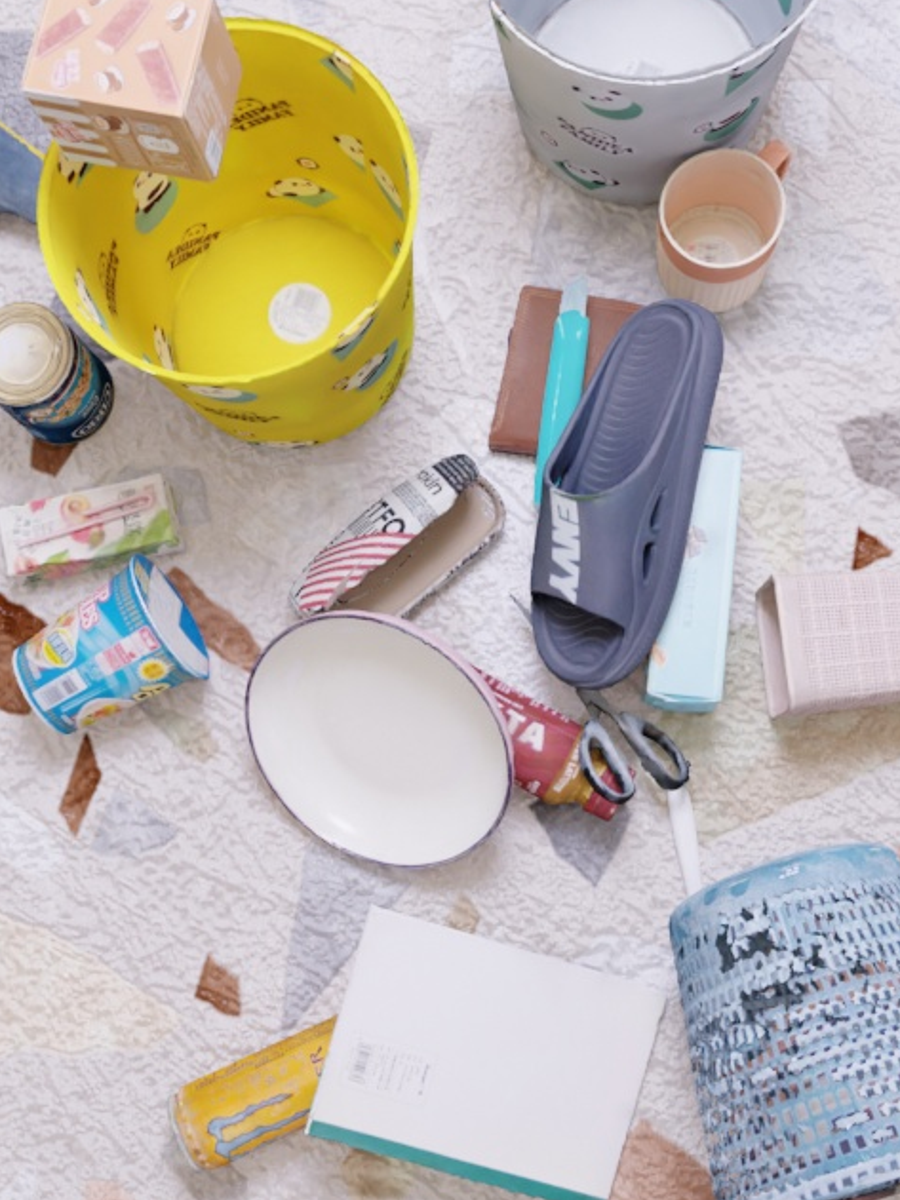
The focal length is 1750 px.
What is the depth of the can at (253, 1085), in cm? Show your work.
Edges: (173, 1123), (328, 1051)
Actual span parallel to the image plane ≈ 11.2 cm
Apparent span = √((328 - 173)² + (1123 - 1051)²) = 171 px
Depth = focal length × actual span / apparent span = 1750 × 11.2 / 171 = 114.6 cm
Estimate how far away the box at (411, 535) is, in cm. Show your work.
Edges: (296, 614), (479, 470)
Actual span parallel to the image plane ≈ 16.2 cm
Apparent span = √((479 - 296)² + (614 - 470)²) = 233 px
Depth = focal length × actual span / apparent span = 1750 × 16.2 / 233 = 121.7 cm
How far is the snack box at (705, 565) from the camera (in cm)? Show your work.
Edges: (710, 446), (681, 712)
Actual span parallel to the image plane ≈ 18.1 cm
Apparent span = √((710 - 681)² + (712 - 446)²) = 268 px
Depth = focal length × actual span / apparent span = 1750 × 18.1 / 268 = 118.2 cm
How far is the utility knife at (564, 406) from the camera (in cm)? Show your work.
Edges: (567, 285), (539, 502)
Actual span parallel to the image plane ≈ 15.1 cm
Apparent span = √((567 - 539)² + (502 - 285)²) = 219 px
Depth = focal length × actual span / apparent span = 1750 × 15.1 / 219 = 120.7 cm
